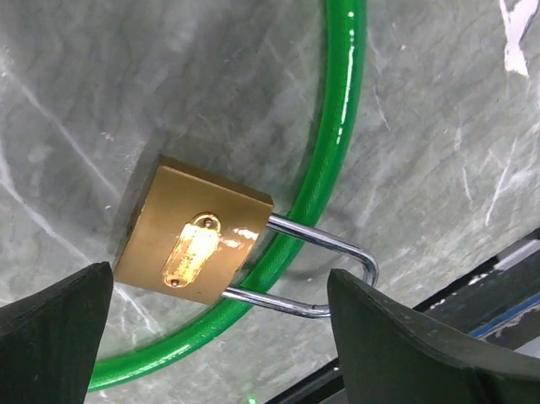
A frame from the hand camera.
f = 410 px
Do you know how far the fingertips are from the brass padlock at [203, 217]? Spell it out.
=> One inch.
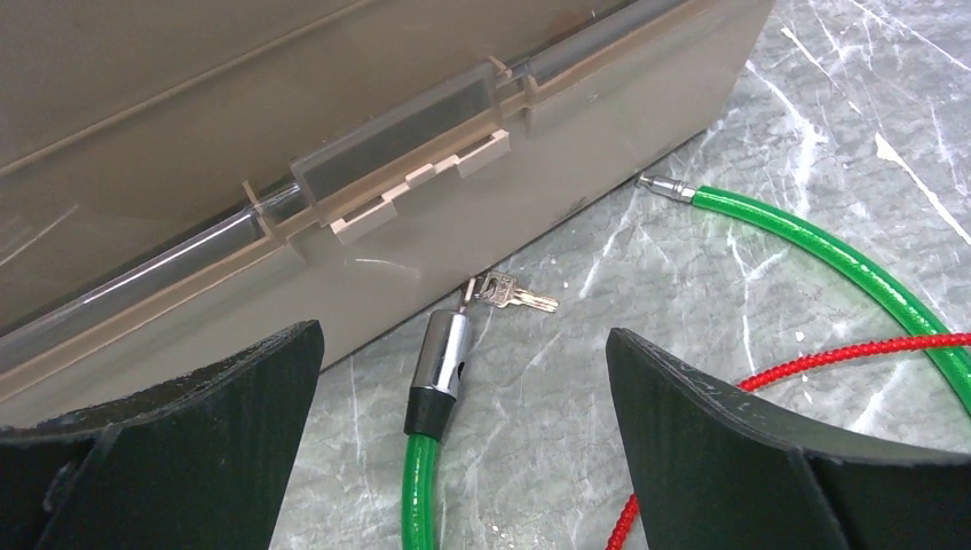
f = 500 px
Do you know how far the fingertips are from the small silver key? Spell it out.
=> Four inches.
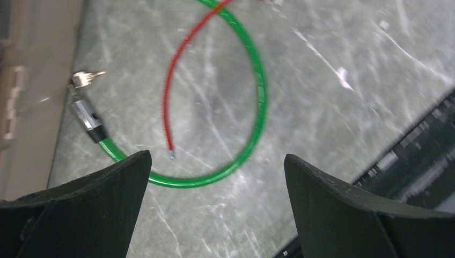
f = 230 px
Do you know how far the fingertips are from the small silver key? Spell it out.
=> Ten inches.
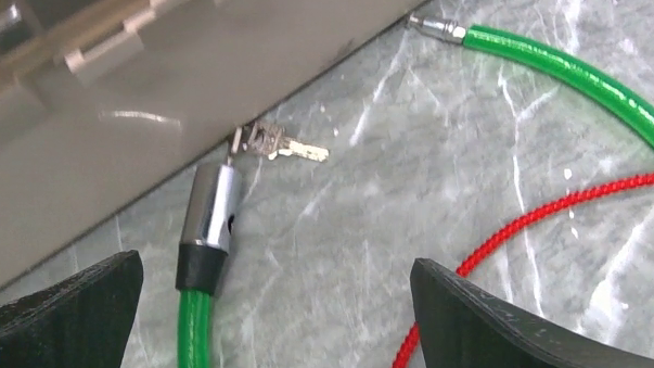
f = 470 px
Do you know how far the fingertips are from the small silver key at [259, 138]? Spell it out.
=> Four inches.
